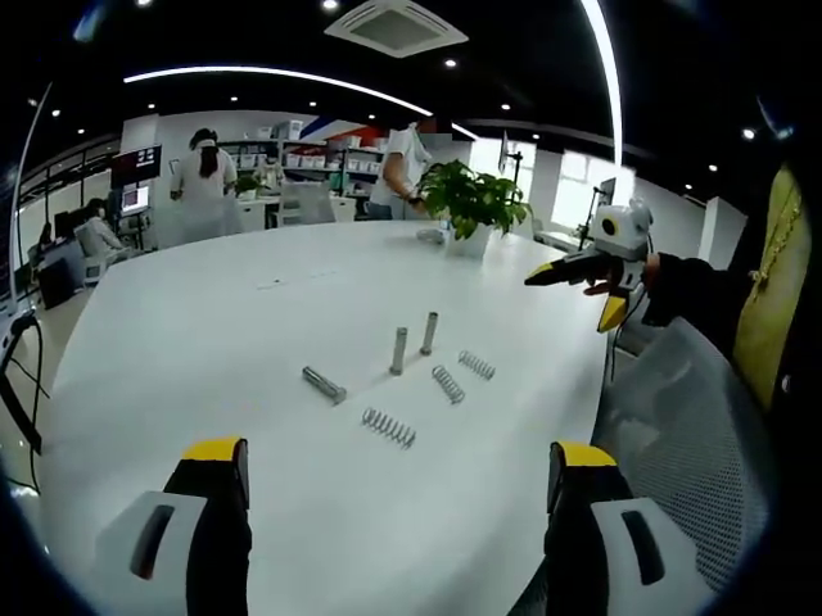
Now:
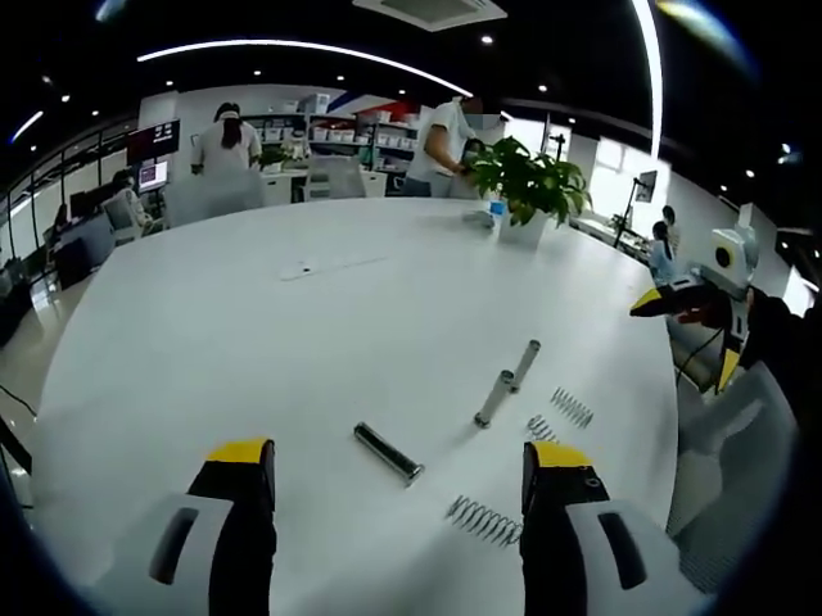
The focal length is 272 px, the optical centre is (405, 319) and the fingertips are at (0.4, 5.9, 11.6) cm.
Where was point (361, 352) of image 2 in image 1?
[314, 332]
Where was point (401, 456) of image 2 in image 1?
[332, 384]
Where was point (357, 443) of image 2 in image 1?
[304, 380]
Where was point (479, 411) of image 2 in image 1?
[392, 364]
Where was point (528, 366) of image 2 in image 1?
[432, 333]
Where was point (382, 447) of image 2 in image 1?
[320, 380]
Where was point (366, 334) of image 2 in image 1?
[320, 322]
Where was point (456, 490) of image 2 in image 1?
[371, 408]
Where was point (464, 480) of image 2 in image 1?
[377, 402]
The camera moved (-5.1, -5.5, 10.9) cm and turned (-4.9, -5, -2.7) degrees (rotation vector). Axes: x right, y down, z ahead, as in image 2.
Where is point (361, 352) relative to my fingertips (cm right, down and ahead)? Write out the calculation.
In image 1: (314, 332)
Lens distortion: small
Corrected for the turn = (314, 332) rotated by (4.9, 5, 2.7) degrees = (340, 305)
Disparity in y = 305 - 352 = -47 px
Pixels from centre = 305 - 319 = -14 px
Depth = (focal length · move down - pixels from centre · move ahead) / disparity = (272 · (-5.5) - (-14) · 10.9) / (-47) = (-1496 - (-152.6)) / (-47) = -1343.4 / (-47) = 28.6 cm
Right of the camera = (x - centre x) · depth / focal length = (361 - 405) · 28.6 / 272 = -4.6 cm
Down from the camera = (y - centre y) · depth / focal length = (352 - 319) · 28.6 / 272 = 3.5 cm
From the fingertips = (right, down, depth) - fingertips = (-4.6, 3.5, 28.6) - (0.4, 5.9, 11.6) = (-5.0, -2.4, 17.0) cm
Between the fingers? no
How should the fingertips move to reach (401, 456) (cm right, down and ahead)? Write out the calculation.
In image 1: (332, 384)
Lens distortion: too large to triangulate
Depth ≈ 17.3 cm
Right of the camera ≈ -0.3 cm
Down from the camera ≈ 9.5 cm
From the fingertips = (right, down, depth) - fingertips = (-0.3, 9.5, 17.3) - (0.4, 5.9, 11.6) = (-0.7, 3.6, 5.7) cm
Between the fingers? no
